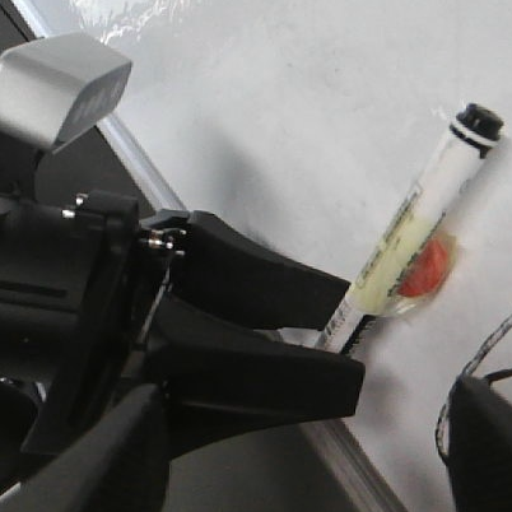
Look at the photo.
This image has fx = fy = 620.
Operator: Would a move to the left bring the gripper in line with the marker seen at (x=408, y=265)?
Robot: no
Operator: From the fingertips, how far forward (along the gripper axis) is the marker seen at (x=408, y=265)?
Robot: 0.107 metres
